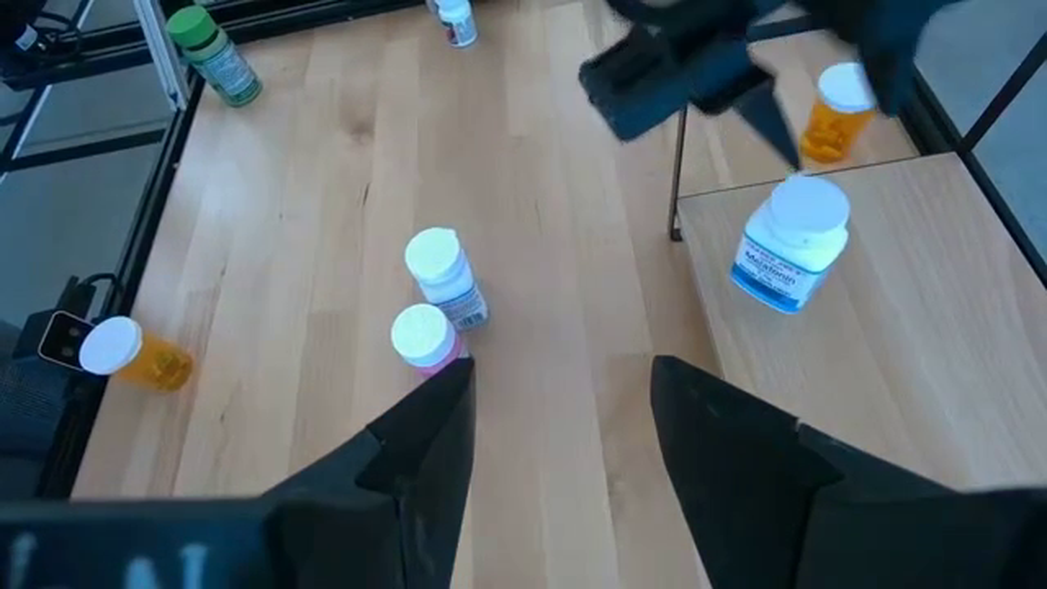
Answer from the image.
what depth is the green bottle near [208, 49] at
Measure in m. about 0.559 m
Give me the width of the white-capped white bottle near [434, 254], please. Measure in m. about 0.037 m
